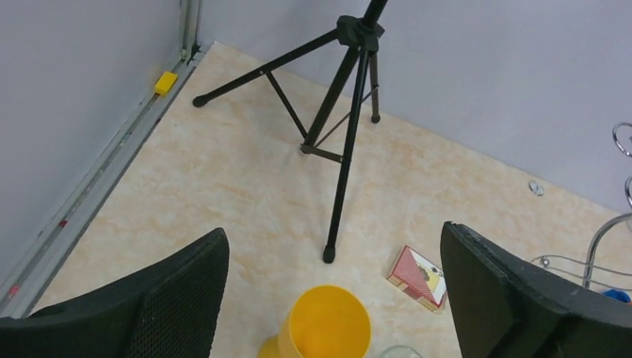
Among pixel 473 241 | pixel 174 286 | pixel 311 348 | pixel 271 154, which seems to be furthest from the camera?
pixel 271 154

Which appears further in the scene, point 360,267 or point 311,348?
point 360,267

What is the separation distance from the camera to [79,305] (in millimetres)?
80

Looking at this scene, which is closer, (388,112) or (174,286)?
(174,286)

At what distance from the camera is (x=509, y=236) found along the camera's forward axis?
2.532 ft

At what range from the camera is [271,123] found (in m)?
0.744

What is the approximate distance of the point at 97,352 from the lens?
0.222ft

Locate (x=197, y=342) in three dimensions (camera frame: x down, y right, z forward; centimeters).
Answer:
(4.5, -3.3, 11.5)

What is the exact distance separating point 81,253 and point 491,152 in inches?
31.44

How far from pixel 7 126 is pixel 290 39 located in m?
0.509

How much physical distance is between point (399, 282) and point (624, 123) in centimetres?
58.0

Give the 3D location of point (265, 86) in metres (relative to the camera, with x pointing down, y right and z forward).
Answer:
(-0.180, -0.098, 0.797)

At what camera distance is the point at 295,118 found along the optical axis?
679 millimetres

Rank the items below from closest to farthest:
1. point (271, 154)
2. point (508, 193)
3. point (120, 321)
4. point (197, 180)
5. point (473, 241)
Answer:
point (120, 321) → point (473, 241) → point (197, 180) → point (271, 154) → point (508, 193)

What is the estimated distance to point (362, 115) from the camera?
33.11 inches

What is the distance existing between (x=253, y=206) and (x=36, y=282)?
0.932ft

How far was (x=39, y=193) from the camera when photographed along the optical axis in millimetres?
518

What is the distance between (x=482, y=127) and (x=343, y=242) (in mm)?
432

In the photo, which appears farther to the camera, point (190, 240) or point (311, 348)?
point (190, 240)

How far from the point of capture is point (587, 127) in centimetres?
80.0

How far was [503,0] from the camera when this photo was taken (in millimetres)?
657

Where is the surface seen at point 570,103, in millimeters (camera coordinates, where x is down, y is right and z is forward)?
(-149, 501, 768)

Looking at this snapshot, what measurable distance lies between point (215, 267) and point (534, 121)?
85.0 centimetres
